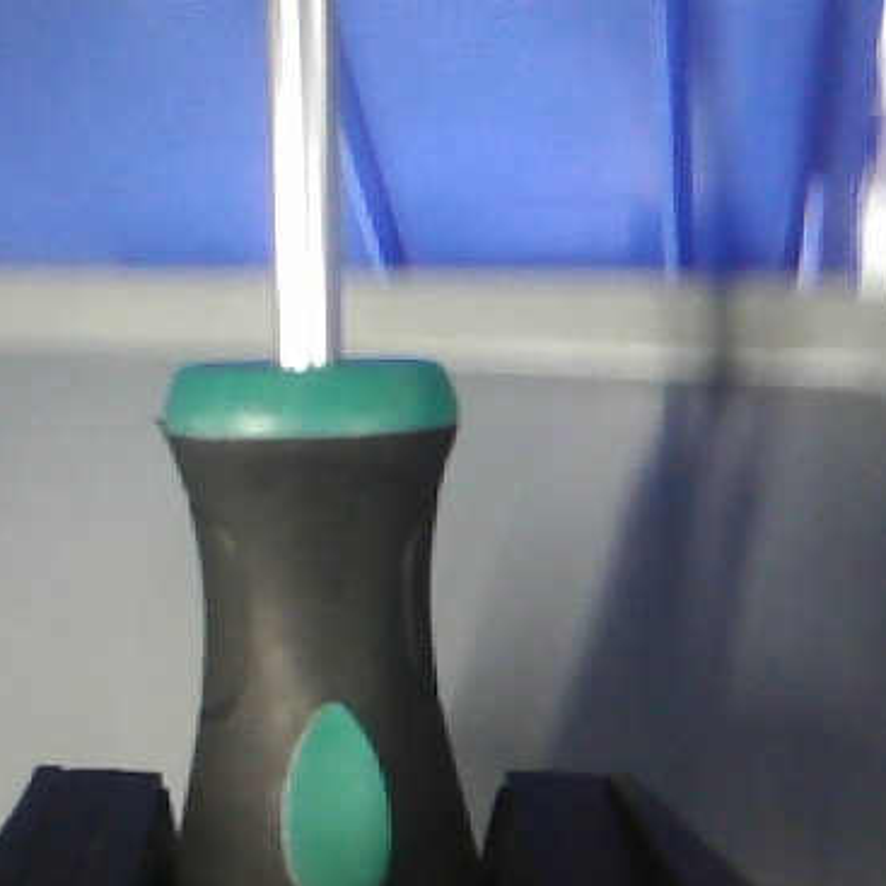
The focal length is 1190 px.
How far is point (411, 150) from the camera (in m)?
0.239
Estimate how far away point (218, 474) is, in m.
0.097
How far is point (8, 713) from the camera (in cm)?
24.2
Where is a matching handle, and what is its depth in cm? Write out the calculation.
Position in the image: (324, 797)
Opposite edges: (194, 765), (452, 759)
Apparent span = √((452 - 194)² + (765 - 759)²) = 258 px
Actual span ≈ 2.2 cm
Depth = focal length · actual span / apparent span = 1190 · 2.2 / 258 = 10.1 cm
